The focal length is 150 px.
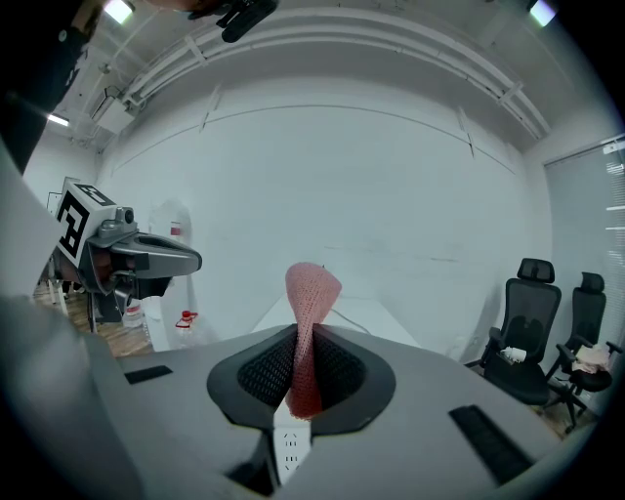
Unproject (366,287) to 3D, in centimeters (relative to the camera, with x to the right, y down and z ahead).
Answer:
(35.9, 22.9, 91.1)

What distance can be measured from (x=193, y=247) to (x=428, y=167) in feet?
6.19

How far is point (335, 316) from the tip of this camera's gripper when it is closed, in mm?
606

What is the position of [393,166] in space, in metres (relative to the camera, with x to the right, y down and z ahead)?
(0.556, -0.581, 0.851)

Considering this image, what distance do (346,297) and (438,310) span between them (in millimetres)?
740

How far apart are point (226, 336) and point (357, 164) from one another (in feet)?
5.34

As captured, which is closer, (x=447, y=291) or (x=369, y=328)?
(x=369, y=328)

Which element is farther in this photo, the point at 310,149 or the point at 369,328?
the point at 310,149

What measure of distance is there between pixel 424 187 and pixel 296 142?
946 mm

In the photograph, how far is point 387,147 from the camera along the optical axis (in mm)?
845

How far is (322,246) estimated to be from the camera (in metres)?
0.93

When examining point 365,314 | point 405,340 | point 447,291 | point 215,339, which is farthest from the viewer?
point 215,339

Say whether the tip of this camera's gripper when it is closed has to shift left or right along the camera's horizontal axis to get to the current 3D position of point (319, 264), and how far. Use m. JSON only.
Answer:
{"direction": "right", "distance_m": 0.063}

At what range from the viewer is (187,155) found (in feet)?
3.25

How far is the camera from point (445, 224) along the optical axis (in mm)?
830

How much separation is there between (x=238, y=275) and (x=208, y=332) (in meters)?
0.64

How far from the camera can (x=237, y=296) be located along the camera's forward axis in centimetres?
99.8

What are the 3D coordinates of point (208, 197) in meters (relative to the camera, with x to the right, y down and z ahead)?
(-0.797, -0.424, 0.986)

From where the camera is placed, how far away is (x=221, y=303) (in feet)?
3.33

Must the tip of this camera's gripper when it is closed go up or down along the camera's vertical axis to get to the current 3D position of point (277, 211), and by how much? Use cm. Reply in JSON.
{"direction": "up", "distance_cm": 31.9}

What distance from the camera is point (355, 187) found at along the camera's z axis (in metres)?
0.89

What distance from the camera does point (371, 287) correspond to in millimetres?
907

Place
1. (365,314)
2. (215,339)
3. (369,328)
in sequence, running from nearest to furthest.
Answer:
(369,328) → (365,314) → (215,339)

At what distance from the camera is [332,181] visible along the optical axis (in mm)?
897

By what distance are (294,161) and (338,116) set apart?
499mm

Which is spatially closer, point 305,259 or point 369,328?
point 369,328

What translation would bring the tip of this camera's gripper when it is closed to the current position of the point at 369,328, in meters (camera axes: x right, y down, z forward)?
(0.250, 0.265, 0.447)
